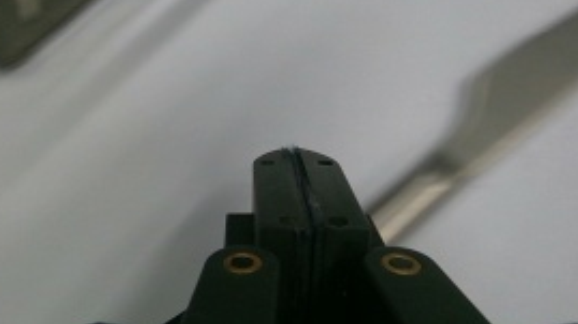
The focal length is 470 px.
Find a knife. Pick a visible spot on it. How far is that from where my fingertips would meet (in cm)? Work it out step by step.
Where the fingertips would meet: at (291, 189), depth ≈ 11.4 cm
Knife: at (536, 82), depth ≈ 14.1 cm
Ahead = object depth - fingertip depth = 14.1 - 11.4 = 2.7 cm
Right of the fingertips ≈ 7.7 cm
Down from the fingertips ≈ -3.1 cm
Total distance = sqrt(ahead^2 + right^2 + down^2) = sqrt(2.7^2 + 7.7^2 + (-3.1)^2) = 8.7 cm
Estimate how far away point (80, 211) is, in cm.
13.8
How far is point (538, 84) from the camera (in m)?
0.140
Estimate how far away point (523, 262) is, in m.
0.124
